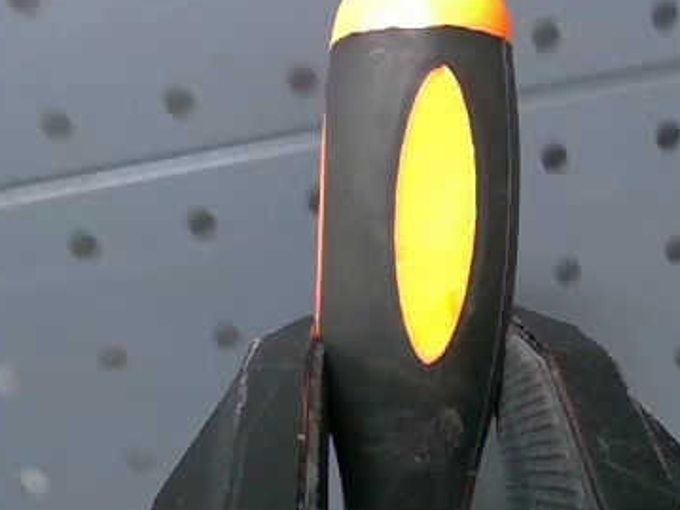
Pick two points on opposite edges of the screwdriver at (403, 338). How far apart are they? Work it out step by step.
Real size ≈ 2.1 cm
Endpoints: (320, 335), (503, 342)
Apparent size = sqrt((503 - 320)^2 + (342 - 335)^2) = 183 px
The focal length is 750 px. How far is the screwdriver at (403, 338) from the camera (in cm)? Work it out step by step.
Distance = focal length * real size / apparent size = 750 * 2.1 / 183 = 8.6 cm
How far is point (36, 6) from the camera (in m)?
0.152
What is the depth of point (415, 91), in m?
0.083
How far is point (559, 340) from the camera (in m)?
0.084
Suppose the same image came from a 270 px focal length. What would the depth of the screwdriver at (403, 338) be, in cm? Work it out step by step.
Distance = focal length * real size / apparent size = 270 * 2.1 / 183 = 3.1 cm
